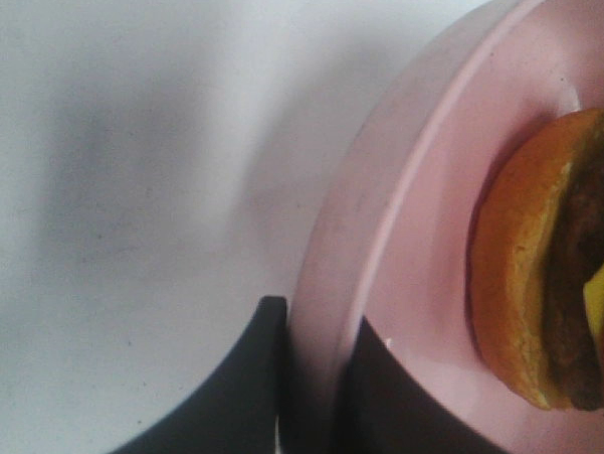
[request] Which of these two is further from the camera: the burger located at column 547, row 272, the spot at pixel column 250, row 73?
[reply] spot at pixel column 250, row 73
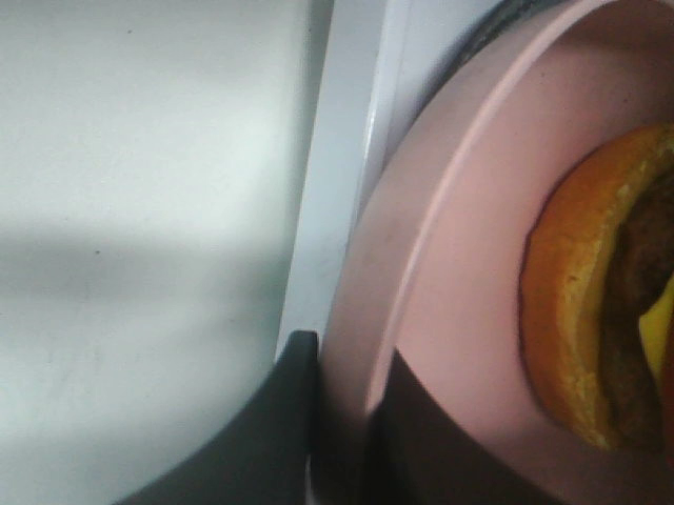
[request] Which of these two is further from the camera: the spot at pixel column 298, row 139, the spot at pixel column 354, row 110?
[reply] spot at pixel column 298, row 139
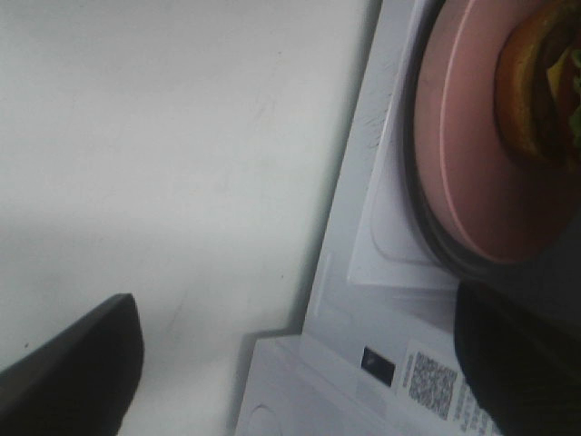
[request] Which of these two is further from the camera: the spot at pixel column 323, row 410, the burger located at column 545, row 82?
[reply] burger located at column 545, row 82
